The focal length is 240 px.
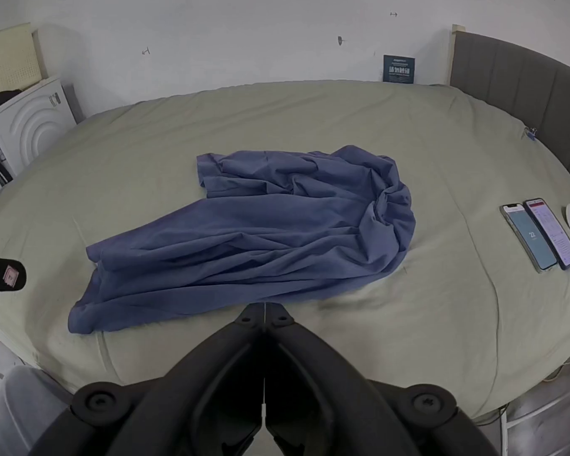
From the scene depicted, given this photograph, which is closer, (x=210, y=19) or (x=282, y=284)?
(x=282, y=284)

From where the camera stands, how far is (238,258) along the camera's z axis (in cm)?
25.8

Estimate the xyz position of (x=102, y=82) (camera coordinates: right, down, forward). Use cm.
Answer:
(-107.3, -83.9, 93.5)

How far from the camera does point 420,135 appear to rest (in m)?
0.477

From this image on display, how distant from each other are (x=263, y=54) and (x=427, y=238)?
1079mm

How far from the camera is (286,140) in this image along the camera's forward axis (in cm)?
47.9

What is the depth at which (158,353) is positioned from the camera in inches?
8.09

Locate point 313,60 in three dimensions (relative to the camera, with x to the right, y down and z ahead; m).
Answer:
(0.150, -0.786, 0.934)

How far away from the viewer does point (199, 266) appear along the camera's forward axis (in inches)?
10.07

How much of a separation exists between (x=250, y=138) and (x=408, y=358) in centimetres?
48.7

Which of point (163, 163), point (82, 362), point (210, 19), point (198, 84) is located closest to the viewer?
point (82, 362)

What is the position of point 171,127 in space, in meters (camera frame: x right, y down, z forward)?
(-0.331, -0.293, 0.600)

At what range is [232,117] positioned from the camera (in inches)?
23.51

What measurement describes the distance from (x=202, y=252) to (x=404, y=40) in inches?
50.34

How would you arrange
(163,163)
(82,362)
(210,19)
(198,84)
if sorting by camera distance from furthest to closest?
1. (198,84)
2. (210,19)
3. (163,163)
4. (82,362)

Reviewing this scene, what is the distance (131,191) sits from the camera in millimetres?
392

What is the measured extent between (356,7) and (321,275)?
3.870 ft

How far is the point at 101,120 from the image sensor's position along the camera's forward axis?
2.719 feet

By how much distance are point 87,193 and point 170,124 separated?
340 millimetres

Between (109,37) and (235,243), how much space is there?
1.436 metres

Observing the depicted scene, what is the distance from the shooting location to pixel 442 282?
24.7 cm

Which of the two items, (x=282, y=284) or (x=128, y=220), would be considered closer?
(x=282, y=284)

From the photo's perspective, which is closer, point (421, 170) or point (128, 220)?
point (128, 220)
